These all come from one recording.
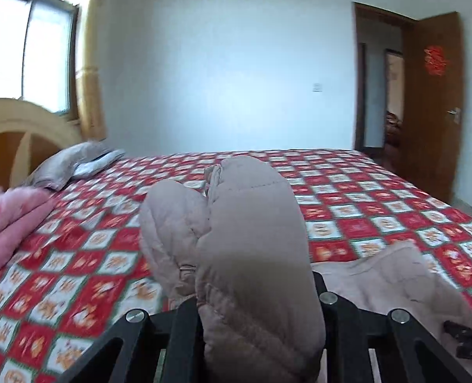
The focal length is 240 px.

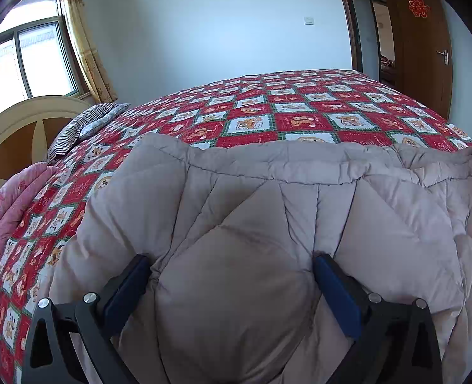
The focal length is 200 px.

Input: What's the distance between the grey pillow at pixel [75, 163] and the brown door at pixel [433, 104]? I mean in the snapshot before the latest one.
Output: 3.05 metres.
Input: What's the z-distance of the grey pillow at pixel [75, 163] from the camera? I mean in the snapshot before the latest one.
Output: 1.11 metres.
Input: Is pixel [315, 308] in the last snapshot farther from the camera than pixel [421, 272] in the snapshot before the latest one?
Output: Nope.
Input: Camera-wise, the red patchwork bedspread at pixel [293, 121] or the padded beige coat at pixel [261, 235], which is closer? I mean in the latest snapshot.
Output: The padded beige coat.
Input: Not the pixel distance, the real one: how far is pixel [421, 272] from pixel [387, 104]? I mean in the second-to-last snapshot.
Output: 4.48 metres.
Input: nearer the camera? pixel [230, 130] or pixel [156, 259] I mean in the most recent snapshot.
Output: Pixel [156, 259].
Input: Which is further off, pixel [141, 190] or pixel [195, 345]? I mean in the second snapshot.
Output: Pixel [141, 190].
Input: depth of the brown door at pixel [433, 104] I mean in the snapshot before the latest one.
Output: 1.73 metres.
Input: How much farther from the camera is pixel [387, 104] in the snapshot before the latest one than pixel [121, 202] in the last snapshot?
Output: 3.46 metres.
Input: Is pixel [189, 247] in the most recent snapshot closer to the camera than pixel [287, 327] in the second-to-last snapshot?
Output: Nope.
